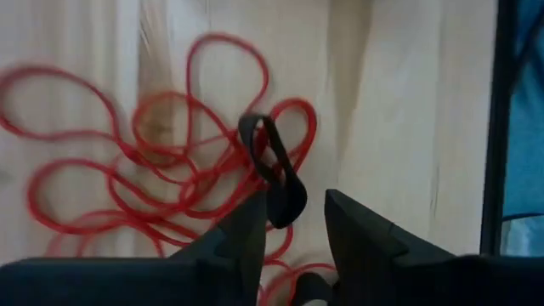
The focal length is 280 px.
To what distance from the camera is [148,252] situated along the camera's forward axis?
12.6 cm

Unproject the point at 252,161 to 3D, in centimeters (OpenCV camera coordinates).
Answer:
(-1.0, 0.2, 12.8)

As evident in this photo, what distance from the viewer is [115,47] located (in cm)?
11.8

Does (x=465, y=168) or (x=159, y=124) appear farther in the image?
(x=465, y=168)

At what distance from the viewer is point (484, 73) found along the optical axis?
191 mm

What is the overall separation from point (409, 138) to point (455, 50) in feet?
0.227

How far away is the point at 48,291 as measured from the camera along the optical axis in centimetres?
3.6

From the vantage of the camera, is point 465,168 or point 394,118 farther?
point 465,168

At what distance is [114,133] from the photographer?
0.392 ft

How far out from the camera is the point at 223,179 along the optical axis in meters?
0.136

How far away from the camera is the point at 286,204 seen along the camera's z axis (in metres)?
0.126

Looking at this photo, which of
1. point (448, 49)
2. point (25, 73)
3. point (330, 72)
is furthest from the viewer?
point (448, 49)

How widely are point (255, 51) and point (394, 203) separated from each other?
12.3 cm

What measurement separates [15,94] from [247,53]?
0.097 m

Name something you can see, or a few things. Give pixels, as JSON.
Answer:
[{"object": "black rubber band", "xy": [274, 173]}]

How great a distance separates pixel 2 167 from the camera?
0.108 metres

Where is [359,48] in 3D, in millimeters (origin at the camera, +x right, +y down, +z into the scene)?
(49, -62, 157)

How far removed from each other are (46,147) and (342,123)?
140mm
